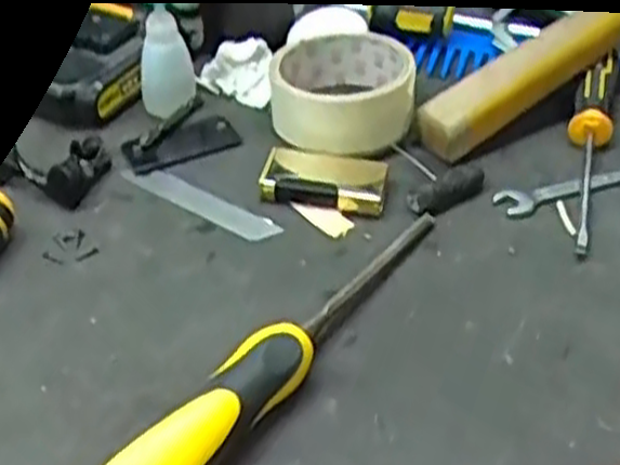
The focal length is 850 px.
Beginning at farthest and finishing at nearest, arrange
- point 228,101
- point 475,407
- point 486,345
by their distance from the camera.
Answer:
1. point 228,101
2. point 486,345
3. point 475,407

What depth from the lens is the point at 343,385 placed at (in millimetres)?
387

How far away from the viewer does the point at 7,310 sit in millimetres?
418

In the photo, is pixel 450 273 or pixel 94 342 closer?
pixel 94 342

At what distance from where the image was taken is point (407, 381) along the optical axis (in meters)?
0.388

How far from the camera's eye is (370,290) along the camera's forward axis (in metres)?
0.428

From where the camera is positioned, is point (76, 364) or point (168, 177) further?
point (168, 177)

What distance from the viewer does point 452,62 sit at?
60.5 cm

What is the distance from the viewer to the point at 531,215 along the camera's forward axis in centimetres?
47.8

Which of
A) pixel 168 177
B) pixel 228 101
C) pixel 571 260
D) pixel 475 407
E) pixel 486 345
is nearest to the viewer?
pixel 475 407

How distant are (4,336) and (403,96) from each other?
0.256 m

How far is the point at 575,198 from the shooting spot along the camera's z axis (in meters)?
0.484

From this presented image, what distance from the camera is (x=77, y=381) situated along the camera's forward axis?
1.272ft

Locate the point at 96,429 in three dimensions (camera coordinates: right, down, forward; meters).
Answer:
(-0.092, 0.085, 0.369)

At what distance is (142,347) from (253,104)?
8.30 inches

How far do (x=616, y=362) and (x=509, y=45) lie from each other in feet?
0.972

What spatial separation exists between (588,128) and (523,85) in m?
0.061

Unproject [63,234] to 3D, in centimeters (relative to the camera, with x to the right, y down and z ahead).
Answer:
(-13.2, 0.1, 46.0)

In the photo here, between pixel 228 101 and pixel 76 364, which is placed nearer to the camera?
pixel 76 364

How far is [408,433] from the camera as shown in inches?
14.45

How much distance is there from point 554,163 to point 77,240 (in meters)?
0.277

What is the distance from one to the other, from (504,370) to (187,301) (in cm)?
15.7

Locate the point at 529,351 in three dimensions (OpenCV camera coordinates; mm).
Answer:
(104, 57, 398)
